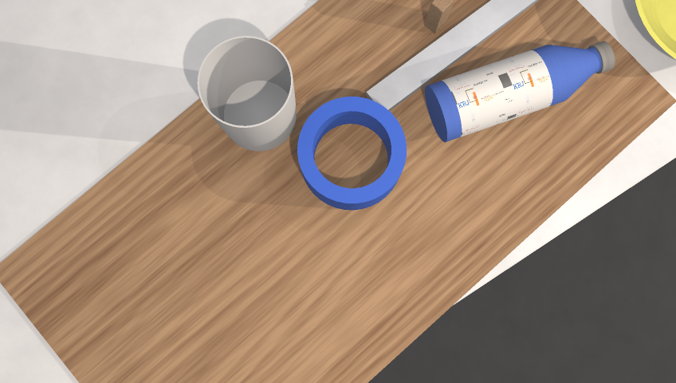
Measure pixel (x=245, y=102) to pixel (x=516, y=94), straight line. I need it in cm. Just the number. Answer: 27.4
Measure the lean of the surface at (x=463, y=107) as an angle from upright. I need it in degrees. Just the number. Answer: 73
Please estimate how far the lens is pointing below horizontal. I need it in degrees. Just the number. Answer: 81
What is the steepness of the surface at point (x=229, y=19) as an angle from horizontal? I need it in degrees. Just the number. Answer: 0
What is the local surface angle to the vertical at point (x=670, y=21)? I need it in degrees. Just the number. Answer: 90
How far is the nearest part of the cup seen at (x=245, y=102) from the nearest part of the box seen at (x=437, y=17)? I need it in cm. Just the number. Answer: 15.9
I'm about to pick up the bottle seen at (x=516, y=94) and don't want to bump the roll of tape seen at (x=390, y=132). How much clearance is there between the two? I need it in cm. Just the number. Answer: 4.0
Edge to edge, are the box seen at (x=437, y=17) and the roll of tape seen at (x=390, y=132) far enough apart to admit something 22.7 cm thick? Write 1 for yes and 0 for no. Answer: 0
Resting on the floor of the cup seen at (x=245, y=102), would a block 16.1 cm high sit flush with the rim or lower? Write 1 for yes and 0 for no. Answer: 0
